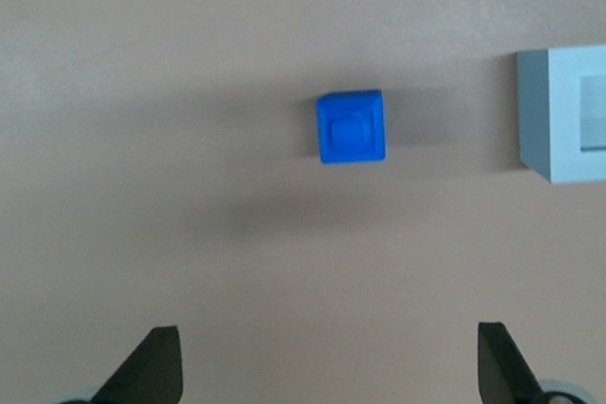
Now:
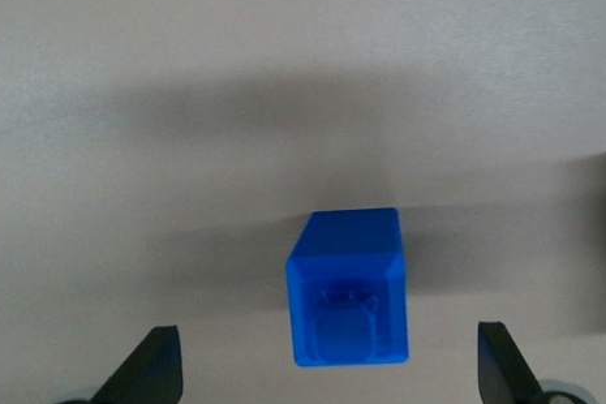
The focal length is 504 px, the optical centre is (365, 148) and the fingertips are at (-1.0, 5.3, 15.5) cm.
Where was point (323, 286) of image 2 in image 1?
[337, 113]
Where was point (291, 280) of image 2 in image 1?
[319, 111]
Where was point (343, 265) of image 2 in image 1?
[348, 102]
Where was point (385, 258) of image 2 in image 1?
[371, 99]
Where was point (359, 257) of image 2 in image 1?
[357, 97]
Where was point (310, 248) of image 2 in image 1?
[329, 98]
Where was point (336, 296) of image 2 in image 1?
[344, 116]
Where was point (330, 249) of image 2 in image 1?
[341, 97]
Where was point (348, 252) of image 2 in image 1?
[351, 96]
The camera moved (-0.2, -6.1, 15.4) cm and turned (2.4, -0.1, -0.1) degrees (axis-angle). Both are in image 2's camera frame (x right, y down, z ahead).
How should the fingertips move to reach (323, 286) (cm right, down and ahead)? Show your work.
In image 1: (337, 113)
Lens distortion: small
Without the rotation = (337, 113) rotated by (-2.4, 0.1, 0.1) degrees = (338, 134)
Disparity in y = 134 - 286 = -152 px
Pixels from centre = 134 - 148 = -14 px
Depth = (focal length · move down - pixels from centre · move ahead) / disparity = (504 · (-6.1) - (-14) · 15.4) / (-152) = (-3074.4 - (-215.6)) / (-152) = -2858.8 / (-152) = 18.8 cm
Right of the camera = (x - centre x) · depth / focal length = (323 - 365) · 18.8 / 504 = -1.6 cm
Down from the camera = (y - centre y) · depth / focal length = (286 - 148) · 18.8 / 504 = 5.1 cm
Offset = (right, down, depth) - fingertips = (-1.6, 5.1, 18.8) - (-1.0, 5.3, 15.5) = (-0.6, -0.2, 3.3) cm
Is that point where the fingertips would close? no
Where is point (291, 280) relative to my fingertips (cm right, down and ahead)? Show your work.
In image 1: (319, 111)
Lens distortion: small
Without the rotation = (319, 111) rotated by (-2.4, 0.1, 0.1) degrees = (320, 132)
Disparity in y = 132 - 280 = -148 px
Pixels from centre = 132 - 148 = -16 px
Depth = (focal length · move down - pixels from centre · move ahead) / disparity = (504 · (-6.1) - (-16) · 15.4) / (-148) = (-3074.4 - (-246.4)) / (-148) = -2828 / (-148) = 19.1 cm
Right of the camera = (x - centre x) · depth / focal length = (291 - 365) · 19.1 / 504 = -2.8 cm
Down from the camera = (y - centre y) · depth / focal length = (280 - 148) · 19.1 / 504 = 5.0 cm
Offset = (right, down, depth) - fingertips = (-2.8, 5.0, 19.1) - (-1.0, 5.3, 15.5) = (-1.8, -0.3, 3.6) cm
Is that point where the fingertips would close? no
